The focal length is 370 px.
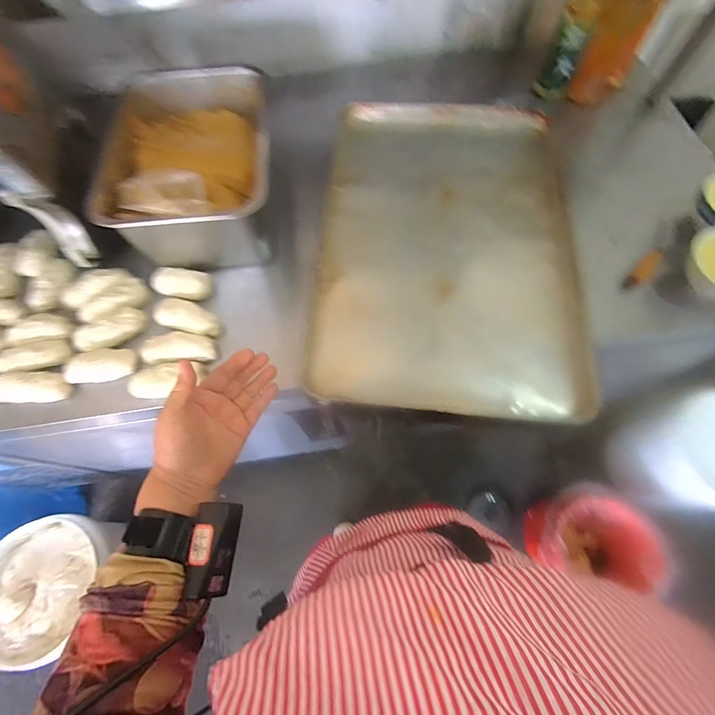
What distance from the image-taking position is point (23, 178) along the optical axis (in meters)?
0.507

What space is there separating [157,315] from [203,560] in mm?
458

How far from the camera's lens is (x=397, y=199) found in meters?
0.665

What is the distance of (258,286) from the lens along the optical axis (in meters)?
0.702

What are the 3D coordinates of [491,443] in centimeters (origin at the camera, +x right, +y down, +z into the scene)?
(46.4, 29.9, 129.0)

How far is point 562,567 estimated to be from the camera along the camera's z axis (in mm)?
969

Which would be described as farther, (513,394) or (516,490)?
(516,490)

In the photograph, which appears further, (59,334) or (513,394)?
(59,334)

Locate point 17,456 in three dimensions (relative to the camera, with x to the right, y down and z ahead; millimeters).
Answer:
(-725, 211, 793)

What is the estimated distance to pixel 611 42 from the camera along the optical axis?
2.445ft

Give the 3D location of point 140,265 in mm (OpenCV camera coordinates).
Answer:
(-403, -171, 690)

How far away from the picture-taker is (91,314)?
2.083ft

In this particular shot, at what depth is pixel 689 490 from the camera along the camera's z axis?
3.502 feet

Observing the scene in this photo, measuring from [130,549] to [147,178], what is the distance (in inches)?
19.28

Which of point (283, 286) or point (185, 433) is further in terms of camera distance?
point (283, 286)

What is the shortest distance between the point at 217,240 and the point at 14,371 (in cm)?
38.2

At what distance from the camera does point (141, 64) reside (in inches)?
33.64

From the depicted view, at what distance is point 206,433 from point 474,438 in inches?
43.86

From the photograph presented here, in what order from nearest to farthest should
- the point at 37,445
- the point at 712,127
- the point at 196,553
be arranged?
the point at 196,553
the point at 37,445
the point at 712,127

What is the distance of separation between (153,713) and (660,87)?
47.90 inches

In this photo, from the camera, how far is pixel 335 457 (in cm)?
131.2

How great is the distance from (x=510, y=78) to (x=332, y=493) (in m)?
1.320

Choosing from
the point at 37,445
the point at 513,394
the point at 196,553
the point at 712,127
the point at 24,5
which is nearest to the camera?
the point at 196,553
